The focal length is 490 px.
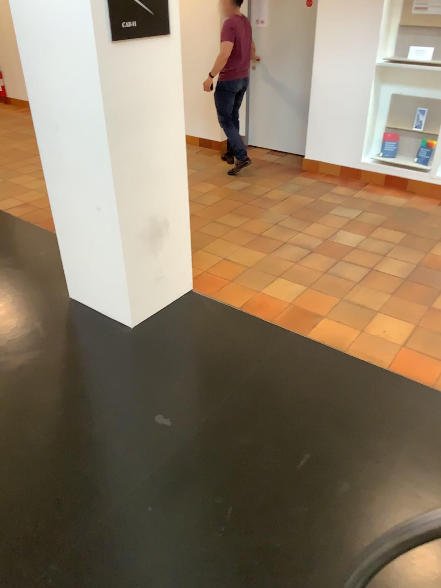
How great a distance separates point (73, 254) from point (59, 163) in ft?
1.95

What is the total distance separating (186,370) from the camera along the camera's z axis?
2723 millimetres

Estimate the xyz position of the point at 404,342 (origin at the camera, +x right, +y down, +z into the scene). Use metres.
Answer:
(1.09, 0.32, 2.89)

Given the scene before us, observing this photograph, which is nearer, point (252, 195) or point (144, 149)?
point (144, 149)

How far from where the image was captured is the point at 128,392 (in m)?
2.57

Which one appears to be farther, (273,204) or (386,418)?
(273,204)

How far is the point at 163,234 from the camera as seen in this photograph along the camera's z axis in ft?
9.84

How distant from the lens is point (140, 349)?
2.88 m

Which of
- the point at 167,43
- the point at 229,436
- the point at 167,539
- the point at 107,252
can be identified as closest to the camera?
the point at 167,539

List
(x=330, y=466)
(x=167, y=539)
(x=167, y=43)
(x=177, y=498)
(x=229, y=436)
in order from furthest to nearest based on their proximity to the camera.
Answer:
(x=167, y=43) > (x=229, y=436) > (x=330, y=466) > (x=177, y=498) > (x=167, y=539)

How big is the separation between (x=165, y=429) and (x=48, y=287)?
1640 mm

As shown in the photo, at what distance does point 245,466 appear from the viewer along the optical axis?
217 cm

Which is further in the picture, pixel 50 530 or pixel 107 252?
pixel 107 252

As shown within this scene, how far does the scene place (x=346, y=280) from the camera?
352cm

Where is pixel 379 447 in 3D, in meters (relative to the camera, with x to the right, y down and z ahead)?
(0.73, 0.74, 2.24)

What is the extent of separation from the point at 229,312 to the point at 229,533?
1.52m

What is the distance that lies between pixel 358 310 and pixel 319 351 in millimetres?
527

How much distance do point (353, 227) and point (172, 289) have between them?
6.17ft

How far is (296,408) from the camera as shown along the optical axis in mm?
2459

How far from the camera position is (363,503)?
78.8 inches

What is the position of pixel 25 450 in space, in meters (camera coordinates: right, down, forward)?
(-0.89, 0.75, 2.24)

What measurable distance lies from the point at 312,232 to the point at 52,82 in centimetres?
244

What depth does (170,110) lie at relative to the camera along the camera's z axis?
2.70 m
